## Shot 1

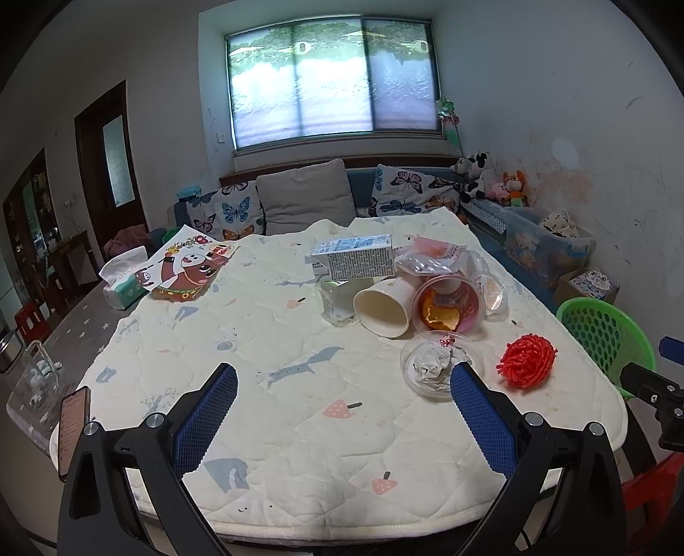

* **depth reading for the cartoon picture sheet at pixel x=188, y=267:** 52.9 centimetres
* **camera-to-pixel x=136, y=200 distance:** 171.8 centimetres
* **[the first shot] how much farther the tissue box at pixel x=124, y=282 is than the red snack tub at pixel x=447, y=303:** 13.0 centimetres
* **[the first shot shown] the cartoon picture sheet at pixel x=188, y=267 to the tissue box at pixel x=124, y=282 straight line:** 17.1 centimetres
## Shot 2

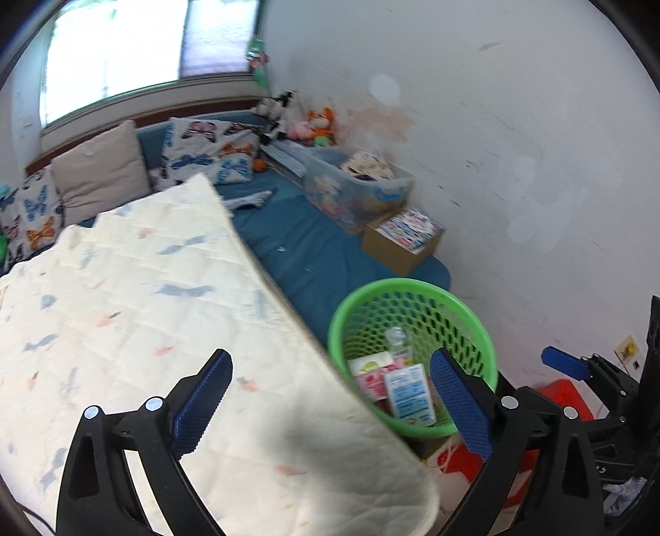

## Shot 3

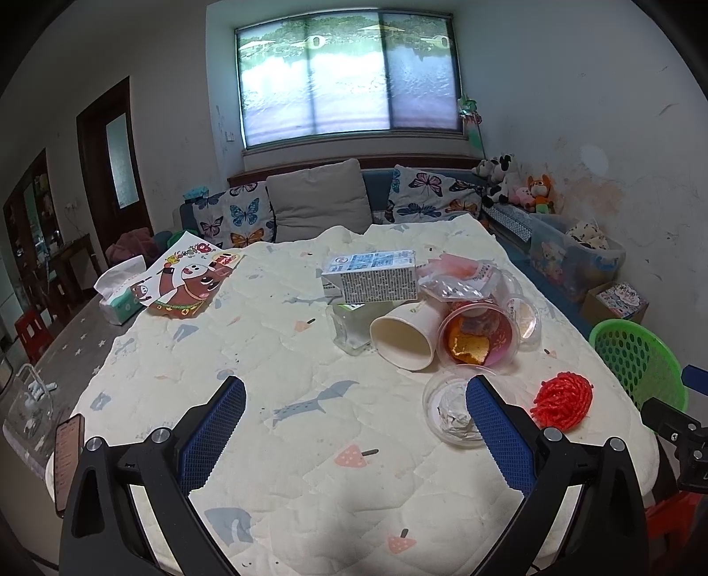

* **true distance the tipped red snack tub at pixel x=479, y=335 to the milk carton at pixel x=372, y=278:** 14.1 centimetres
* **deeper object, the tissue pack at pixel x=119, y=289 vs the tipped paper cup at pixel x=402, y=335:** the tissue pack
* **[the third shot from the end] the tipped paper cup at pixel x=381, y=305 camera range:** 31.9 centimetres
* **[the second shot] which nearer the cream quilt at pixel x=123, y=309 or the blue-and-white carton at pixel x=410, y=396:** the cream quilt
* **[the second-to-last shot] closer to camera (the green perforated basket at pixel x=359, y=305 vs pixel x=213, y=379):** pixel x=213, y=379
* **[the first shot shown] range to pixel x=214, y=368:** 29.9 centimetres
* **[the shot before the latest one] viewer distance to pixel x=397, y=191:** 91.5 centimetres
